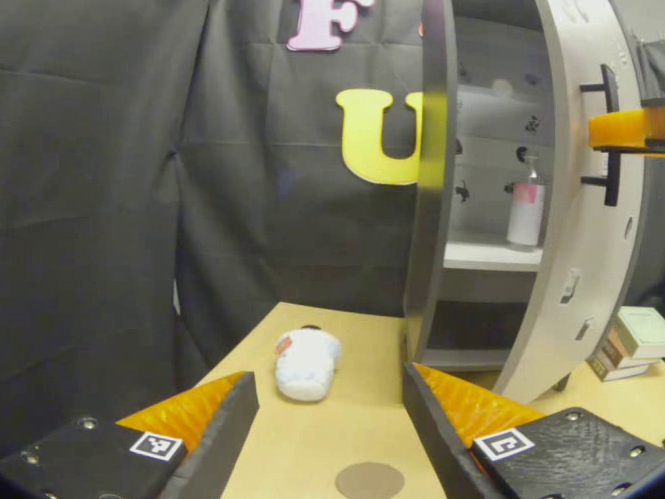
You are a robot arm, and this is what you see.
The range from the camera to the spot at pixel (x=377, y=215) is 941 mm.
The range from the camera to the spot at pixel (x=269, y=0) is 816 mm.
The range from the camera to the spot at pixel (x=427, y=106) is 617 mm.
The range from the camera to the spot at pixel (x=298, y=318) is 956 mm.
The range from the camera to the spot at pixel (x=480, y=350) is 545 mm.
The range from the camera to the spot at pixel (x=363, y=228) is 959 mm.
